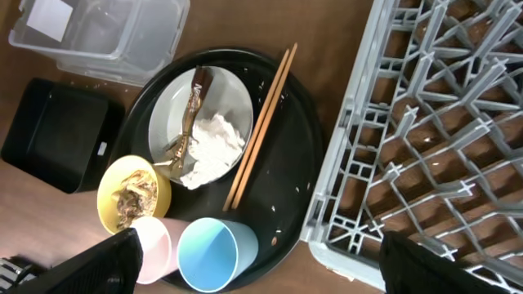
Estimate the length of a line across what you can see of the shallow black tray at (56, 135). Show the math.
True size ≈ 19.9 cm
Edges: (44, 181), (80, 89)
Apparent size = √((80 − 44)² + (181 − 89)²) = 99 px
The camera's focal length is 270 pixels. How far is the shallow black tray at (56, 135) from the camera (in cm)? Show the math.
Distance from the camera = focal length × true size ÷ apparent size = 270 × 19.9 ÷ 99 = 54.3 cm
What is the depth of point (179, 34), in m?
0.485
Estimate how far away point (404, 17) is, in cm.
33.0
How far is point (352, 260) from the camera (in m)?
0.287
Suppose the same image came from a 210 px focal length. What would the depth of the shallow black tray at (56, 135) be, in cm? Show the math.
Distance from the camera = focal length × true size ÷ apparent size = 210 × 19.9 ÷ 99 = 42.2 cm
